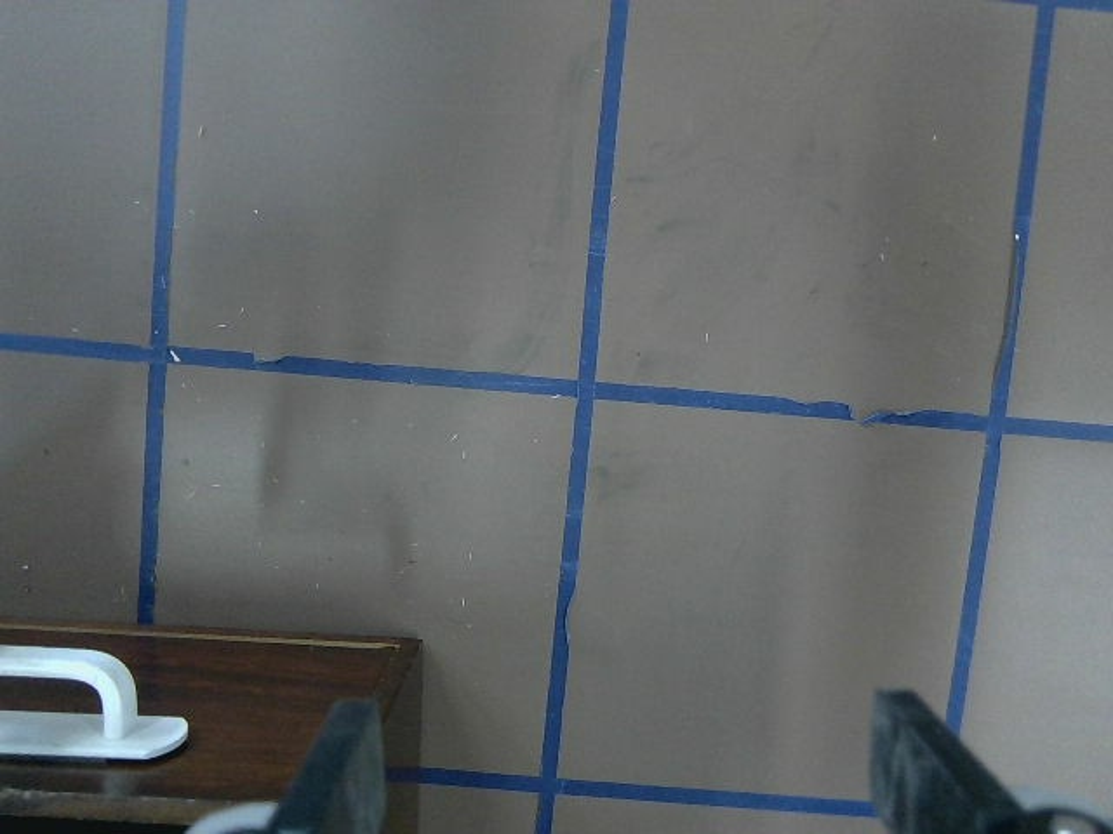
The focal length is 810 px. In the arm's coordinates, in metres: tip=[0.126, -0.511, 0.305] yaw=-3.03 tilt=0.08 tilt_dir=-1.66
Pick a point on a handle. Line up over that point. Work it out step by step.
Handle: at (70, 662)
Spot straight below the gripper: (578, 504)
Gap right in the image ≈ -0.223 m
Gap up in the image ≈ -0.047 m
Image right, in the arm's axes = (cos(yaw), sin(yaw)) = (cos(-3.03), sin(-3.03)) = (-0.994, -0.111)
Image up, in the arm's axes = (-sin(yaw), cos(yaw)) = (0.111, -0.994)
Move = gap right × image right + gap up × image up = -0.223 × (-0.994, -0.111) + (-0.047) × (0.111, -0.994) = (0.216, 0.071) m
New position = tip + move = (0.126, -0.511) + (0.216, 0.071) = (0.342, -0.440) m
Distance to move = √(0.216² + 0.071²) = 0.227 m
Lined up before the move (within 0.02 m)? 0.227 ≥ 0.02, so no
